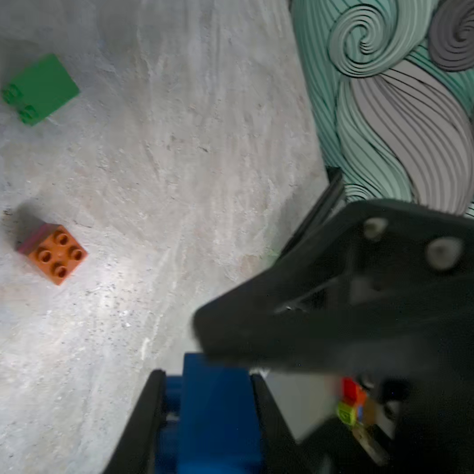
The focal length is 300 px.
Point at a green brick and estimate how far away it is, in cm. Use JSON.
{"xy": [42, 88], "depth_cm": 22.5}
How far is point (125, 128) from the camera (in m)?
0.310
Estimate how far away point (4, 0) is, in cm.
23.5
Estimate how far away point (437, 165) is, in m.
0.576
